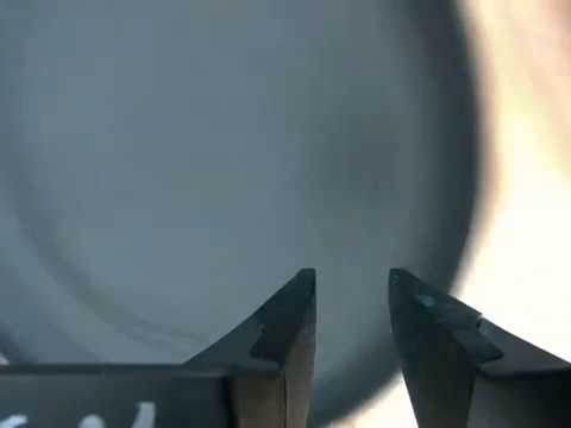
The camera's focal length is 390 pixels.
<question>how far left-right is the plate located at [181, 155] relative to the hand</question>
<answer>Left 7.0 centimeters.</answer>
<question>How far from the camera would you say the plate located at [181, 155] is?</question>
<answer>Approx. 16.4 centimeters.</answer>
<question>Homework: in the wrist camera image, how far above or below the gripper axis is the plate located at [181, 155]?</question>
<answer>Up 2.3 centimeters.</answer>
